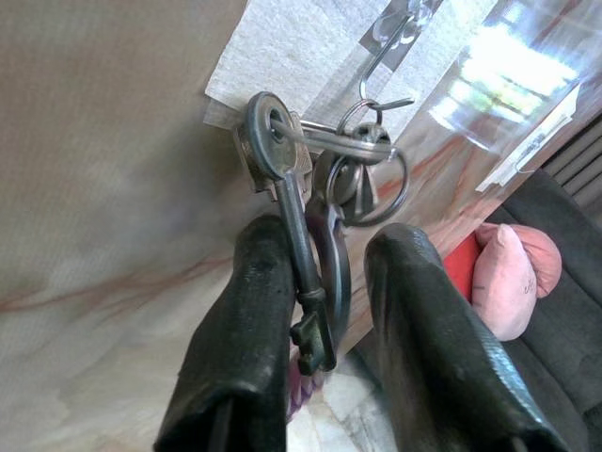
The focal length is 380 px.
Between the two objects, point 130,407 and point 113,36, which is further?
point 130,407

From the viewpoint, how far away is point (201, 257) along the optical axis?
0.398 ft

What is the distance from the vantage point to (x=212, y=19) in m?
0.07

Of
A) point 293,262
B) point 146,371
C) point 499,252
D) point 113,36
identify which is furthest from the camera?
point 499,252

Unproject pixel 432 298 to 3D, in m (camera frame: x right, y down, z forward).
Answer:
(0.023, 0.013, 0.068)

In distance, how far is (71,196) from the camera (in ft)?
0.25

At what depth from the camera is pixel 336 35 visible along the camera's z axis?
9.4 centimetres

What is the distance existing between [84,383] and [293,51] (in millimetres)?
131

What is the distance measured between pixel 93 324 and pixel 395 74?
120 mm

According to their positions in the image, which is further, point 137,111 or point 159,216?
point 159,216

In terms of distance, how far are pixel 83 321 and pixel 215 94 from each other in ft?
0.25

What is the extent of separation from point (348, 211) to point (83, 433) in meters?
0.16

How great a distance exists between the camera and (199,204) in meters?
0.10

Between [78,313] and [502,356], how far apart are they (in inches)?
4.06

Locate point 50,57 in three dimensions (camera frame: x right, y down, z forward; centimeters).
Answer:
(-4.0, -2.6, 6.1)

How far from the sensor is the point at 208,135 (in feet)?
0.29

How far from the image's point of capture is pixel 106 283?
102 mm

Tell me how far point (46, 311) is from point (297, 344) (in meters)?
0.06

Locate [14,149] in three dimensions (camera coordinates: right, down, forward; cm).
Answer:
(-4.9, -1.3, 6.5)

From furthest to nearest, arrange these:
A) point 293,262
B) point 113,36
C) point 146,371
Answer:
point 146,371 > point 293,262 > point 113,36

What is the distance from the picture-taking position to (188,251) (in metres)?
0.11

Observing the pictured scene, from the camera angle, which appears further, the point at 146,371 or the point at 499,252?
the point at 499,252

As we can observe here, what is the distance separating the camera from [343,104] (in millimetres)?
116
